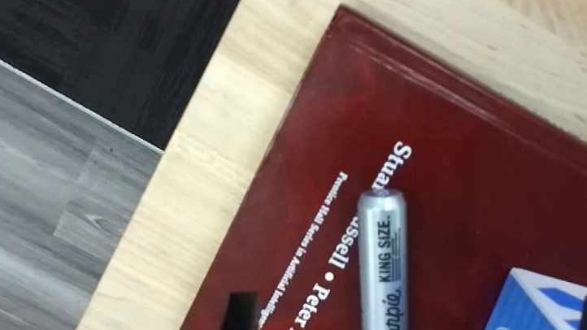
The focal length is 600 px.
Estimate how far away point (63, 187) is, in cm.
120.0
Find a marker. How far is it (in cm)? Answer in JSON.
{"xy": [383, 204], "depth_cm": 24.6}
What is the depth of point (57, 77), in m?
1.126
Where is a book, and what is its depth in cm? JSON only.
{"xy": [523, 200], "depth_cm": 26.0}
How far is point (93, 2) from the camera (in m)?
1.081
